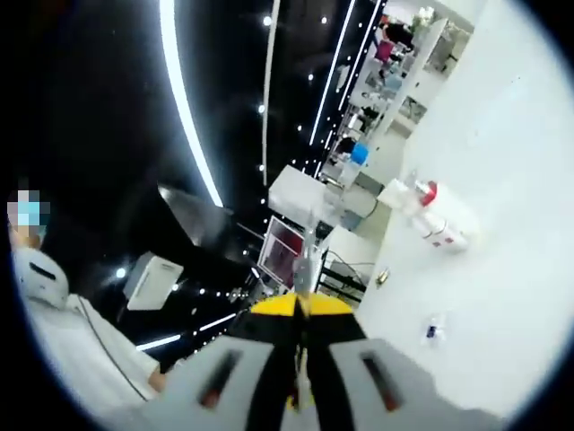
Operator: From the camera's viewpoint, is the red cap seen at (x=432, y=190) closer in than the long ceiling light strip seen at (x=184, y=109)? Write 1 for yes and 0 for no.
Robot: 1
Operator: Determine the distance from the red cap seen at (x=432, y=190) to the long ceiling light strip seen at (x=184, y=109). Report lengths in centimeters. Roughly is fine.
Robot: About 188 cm
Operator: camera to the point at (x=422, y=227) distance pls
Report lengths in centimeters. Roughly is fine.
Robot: About 27 cm
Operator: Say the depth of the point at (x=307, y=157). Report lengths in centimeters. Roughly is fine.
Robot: About 538 cm
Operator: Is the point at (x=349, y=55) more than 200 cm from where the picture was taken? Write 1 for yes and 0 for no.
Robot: 1
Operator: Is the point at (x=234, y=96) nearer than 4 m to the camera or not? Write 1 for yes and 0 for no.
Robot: 1
